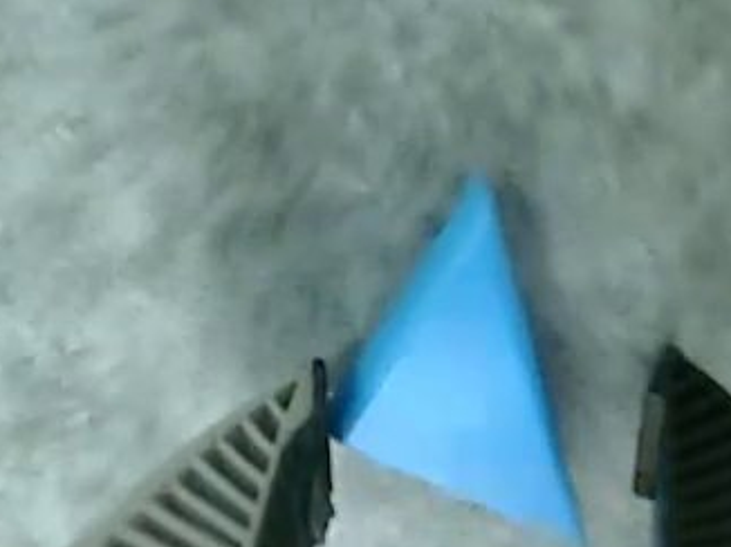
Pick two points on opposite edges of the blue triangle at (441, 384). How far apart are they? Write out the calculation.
Real size ≈ 2.4 cm
Endpoints: (338, 412), (535, 359)
Apparent size = √((535 - 338)² + (412 - 359)²) = 204 px
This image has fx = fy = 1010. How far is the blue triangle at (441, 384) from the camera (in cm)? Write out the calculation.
Distance from the camera = focal length · real size / apparent size = 1010 · 2.4 / 204 = 11.9 cm
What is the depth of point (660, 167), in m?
0.109
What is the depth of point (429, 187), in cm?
10.9
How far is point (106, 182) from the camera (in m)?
0.106
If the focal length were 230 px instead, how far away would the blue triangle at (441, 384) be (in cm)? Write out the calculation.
Distance from the camera = focal length · real size / apparent size = 230 · 2.4 / 204 = 2.7 cm
